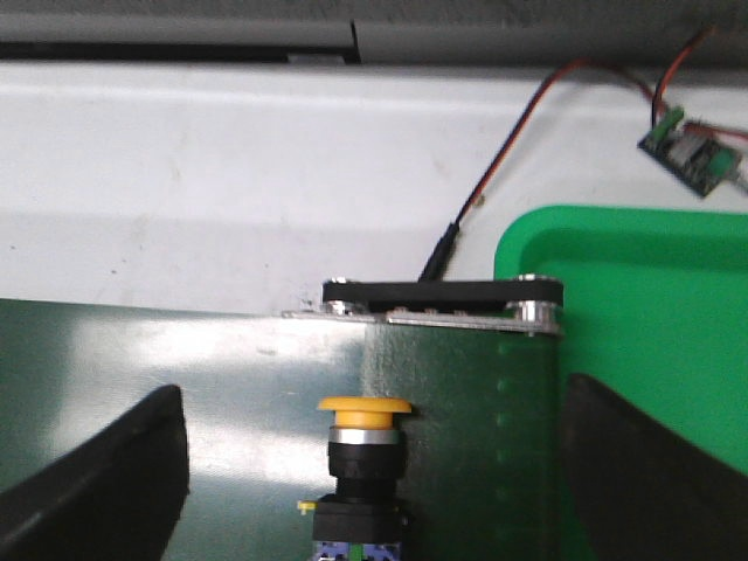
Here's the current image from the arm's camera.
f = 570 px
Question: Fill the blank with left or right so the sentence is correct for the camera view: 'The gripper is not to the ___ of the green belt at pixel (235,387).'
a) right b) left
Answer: b) left

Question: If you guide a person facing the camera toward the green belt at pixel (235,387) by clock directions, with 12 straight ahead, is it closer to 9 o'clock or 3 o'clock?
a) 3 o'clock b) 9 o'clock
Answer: a) 3 o'clock

